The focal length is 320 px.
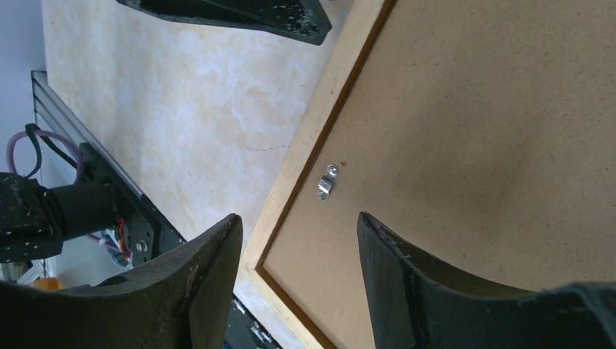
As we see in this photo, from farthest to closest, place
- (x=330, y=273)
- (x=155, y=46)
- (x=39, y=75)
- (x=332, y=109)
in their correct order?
(x=39, y=75)
(x=155, y=46)
(x=330, y=273)
(x=332, y=109)

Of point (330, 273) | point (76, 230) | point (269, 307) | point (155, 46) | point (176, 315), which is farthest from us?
point (76, 230)

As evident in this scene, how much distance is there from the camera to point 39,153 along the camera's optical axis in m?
0.369

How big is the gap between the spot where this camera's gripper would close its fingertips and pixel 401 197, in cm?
5.2

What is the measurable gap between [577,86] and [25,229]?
1.372ft

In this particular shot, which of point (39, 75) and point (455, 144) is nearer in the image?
point (455, 144)

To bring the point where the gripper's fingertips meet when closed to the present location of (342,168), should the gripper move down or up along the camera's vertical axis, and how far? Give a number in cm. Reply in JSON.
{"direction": "up", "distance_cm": 2.5}

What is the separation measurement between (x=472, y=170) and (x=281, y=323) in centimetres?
19.3

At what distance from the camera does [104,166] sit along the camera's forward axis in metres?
0.391

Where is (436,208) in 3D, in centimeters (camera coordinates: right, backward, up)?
(6.1, -14.8, -1.5)

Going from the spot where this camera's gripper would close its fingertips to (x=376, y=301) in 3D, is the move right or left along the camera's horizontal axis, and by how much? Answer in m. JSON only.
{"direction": "right", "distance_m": 0.028}

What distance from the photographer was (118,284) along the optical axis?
0.070 metres

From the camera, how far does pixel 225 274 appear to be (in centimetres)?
11.5

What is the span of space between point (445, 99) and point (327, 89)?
5.7 centimetres

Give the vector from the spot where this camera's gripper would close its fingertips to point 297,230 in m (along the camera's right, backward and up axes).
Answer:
(-0.003, -0.055, -0.014)

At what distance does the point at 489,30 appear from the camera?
12.2cm

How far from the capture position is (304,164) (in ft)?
0.591

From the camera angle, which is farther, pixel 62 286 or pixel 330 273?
pixel 62 286

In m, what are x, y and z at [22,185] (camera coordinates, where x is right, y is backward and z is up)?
(-0.289, -0.314, -0.009)

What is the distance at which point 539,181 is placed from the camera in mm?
122

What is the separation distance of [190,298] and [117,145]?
362 mm

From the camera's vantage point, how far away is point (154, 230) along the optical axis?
34.0 centimetres

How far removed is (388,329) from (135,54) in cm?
32.9

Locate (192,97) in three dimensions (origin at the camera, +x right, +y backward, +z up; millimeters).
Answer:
(-97, -263, 67)

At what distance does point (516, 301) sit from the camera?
0.042m

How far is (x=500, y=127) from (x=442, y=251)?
0.204 feet
